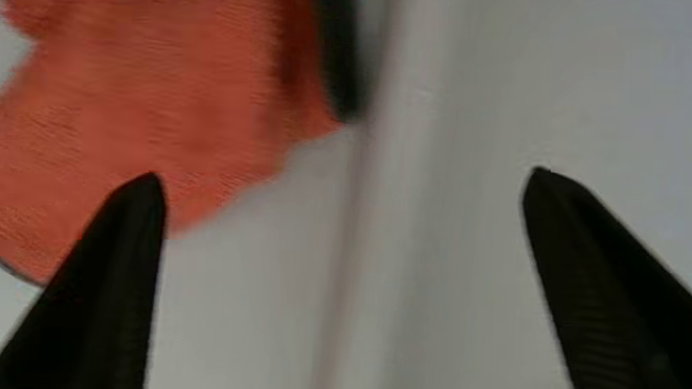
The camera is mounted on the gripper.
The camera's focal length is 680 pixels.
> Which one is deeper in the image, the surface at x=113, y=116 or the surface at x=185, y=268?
The surface at x=185, y=268.
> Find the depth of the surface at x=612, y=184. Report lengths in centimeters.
29.2 cm.
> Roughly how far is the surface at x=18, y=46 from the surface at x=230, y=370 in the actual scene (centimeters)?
15.0 cm.
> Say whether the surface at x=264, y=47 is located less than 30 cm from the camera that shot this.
Yep.
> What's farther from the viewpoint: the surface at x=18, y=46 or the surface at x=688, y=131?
The surface at x=688, y=131.
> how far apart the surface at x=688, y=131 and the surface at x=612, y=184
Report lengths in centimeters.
4.0 cm.
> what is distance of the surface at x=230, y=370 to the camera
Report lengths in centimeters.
26.5 cm.
